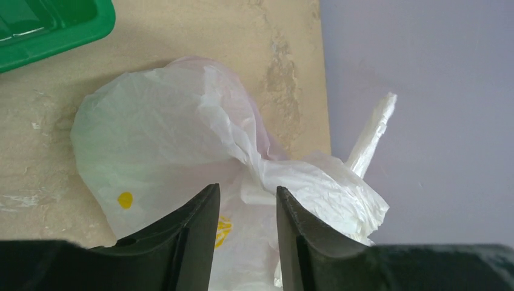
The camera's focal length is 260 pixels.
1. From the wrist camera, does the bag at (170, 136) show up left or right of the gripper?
left
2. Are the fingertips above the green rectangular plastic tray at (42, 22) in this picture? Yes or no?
no
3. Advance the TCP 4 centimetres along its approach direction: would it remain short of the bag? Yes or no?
yes
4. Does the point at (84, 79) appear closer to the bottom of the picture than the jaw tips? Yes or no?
no
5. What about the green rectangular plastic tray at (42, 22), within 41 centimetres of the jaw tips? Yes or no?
yes
